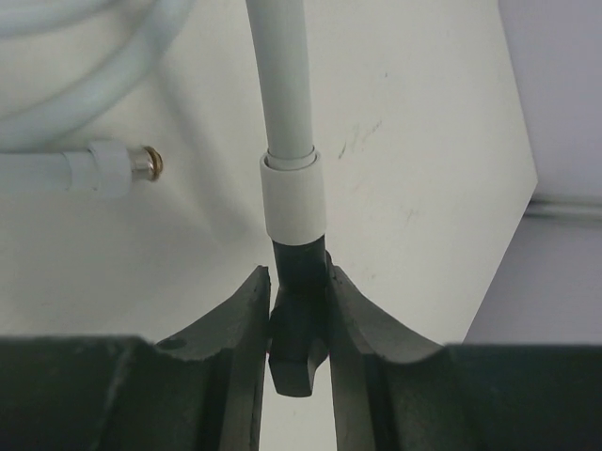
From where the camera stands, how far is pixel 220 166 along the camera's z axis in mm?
203

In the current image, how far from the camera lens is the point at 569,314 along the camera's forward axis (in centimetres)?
43.3

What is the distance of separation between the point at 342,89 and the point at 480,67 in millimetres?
216

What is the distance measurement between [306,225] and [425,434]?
10.8 centimetres

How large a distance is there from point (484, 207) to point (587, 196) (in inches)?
7.82

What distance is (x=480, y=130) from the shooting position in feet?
1.300

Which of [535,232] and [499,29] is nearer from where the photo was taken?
[499,29]

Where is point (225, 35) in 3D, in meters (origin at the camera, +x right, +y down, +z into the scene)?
(-0.041, -0.105, 0.196)

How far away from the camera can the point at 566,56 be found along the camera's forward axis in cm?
39.3

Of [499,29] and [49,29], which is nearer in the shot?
[49,29]

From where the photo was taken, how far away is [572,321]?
1.399ft

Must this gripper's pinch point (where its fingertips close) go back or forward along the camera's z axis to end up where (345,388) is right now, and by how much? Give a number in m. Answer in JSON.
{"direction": "back", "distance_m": 0.069}

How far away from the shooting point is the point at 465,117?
1.221 feet

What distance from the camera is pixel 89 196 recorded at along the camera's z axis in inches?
6.39

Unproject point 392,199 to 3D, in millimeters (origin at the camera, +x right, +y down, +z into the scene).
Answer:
(76, -26, 308)

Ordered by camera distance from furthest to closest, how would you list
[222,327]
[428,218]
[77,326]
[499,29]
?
[499,29]
[428,218]
[77,326]
[222,327]

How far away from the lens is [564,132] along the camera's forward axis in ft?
1.497

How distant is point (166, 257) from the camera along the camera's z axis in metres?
0.189

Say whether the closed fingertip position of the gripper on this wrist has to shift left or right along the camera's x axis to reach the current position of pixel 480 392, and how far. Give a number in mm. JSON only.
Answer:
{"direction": "right", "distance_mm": 17}

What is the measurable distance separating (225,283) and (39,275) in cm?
9.0

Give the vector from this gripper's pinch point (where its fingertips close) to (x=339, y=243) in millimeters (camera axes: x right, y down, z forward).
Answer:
(29, -8, 121)

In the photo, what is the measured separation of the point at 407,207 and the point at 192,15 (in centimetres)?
22.2

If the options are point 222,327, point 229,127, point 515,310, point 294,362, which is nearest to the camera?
point 222,327

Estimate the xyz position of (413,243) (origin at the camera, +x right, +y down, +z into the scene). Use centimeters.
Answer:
(10.2, 1.2, 33.5)

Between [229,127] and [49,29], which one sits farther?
[229,127]

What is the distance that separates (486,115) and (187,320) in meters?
0.378

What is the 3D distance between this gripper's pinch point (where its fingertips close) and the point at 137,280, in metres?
0.086
